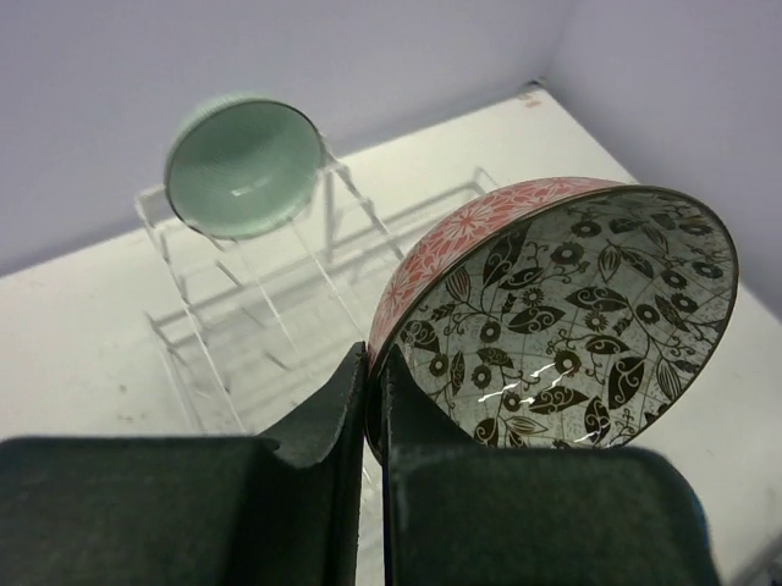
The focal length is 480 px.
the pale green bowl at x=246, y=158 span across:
10.5 cm
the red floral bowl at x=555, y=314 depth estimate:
18.0 cm
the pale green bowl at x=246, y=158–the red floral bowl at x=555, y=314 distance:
25.9 cm
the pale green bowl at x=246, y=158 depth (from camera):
34.4 cm
